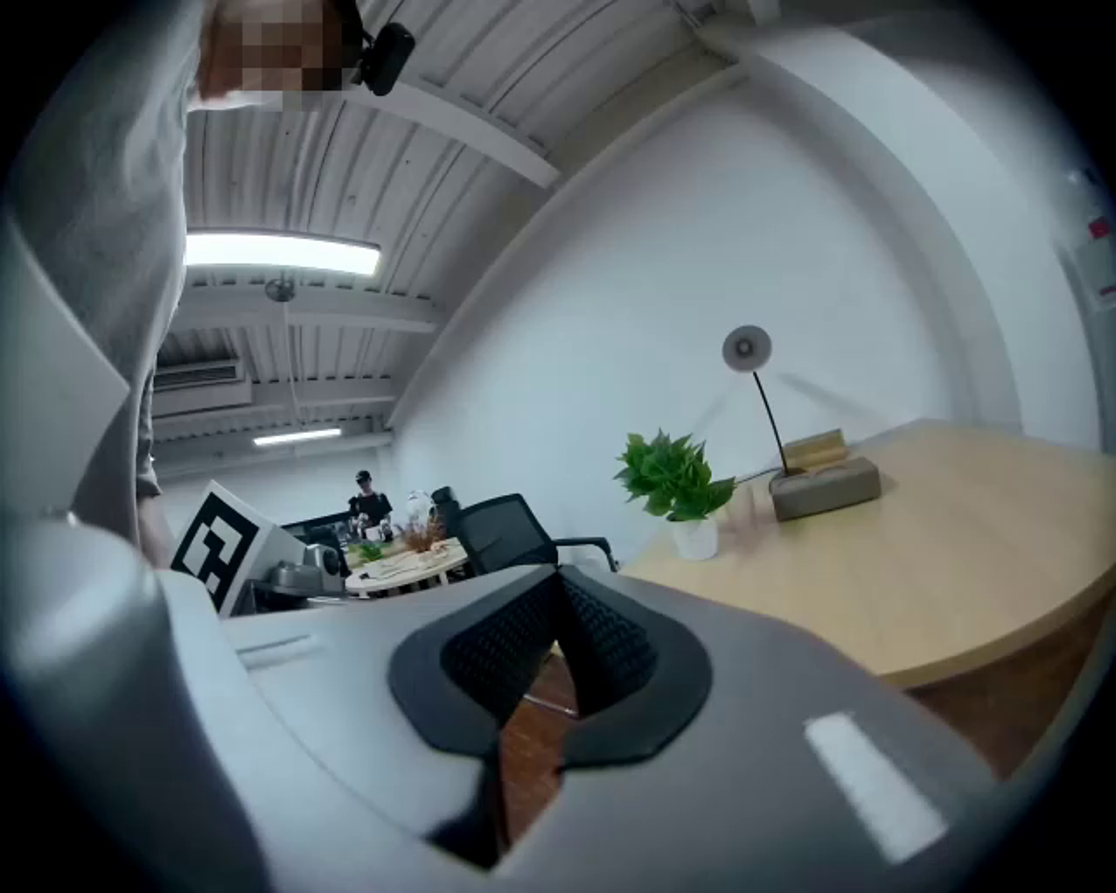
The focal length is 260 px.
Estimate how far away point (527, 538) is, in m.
1.28
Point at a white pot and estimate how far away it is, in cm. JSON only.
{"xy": [694, 538], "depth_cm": 47.1}
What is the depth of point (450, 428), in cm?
242.4
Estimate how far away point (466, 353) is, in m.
2.11
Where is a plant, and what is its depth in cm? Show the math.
Pixel: (665, 470)
Edges: (655, 515), (691, 443)
Apparent size = sqrt((691 - 655)**2 + (515 - 443)**2) = 80 px
True size ~ 16.2 cm
Distance = focal length * true size / apparent size = 260 * 16.2 / 80 = 52.6 cm
